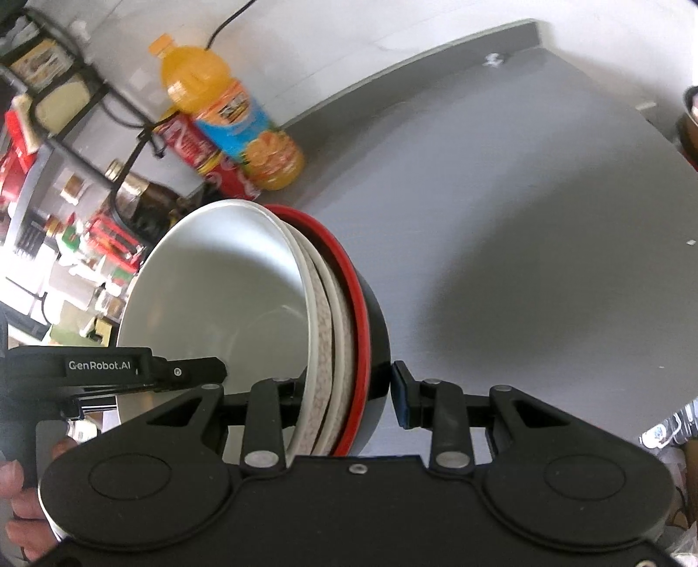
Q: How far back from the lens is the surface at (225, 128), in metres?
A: 0.350 metres
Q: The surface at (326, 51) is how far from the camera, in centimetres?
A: 36.5 centimetres
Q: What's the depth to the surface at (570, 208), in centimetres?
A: 24.9 centimetres
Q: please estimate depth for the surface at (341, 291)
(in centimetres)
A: 11.7 centimetres
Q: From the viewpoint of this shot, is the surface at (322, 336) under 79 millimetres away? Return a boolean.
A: false
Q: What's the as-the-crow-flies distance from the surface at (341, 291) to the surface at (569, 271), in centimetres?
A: 21.5 centimetres
